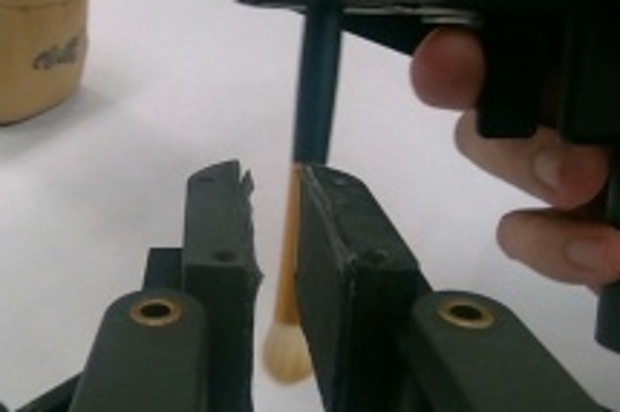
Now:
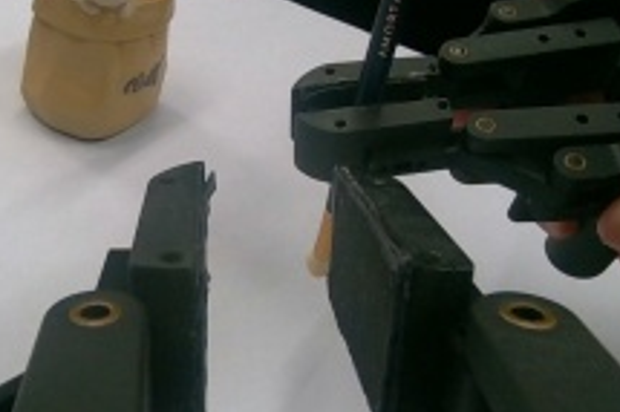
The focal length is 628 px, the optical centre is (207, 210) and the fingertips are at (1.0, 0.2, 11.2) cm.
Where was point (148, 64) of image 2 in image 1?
[63, 37]
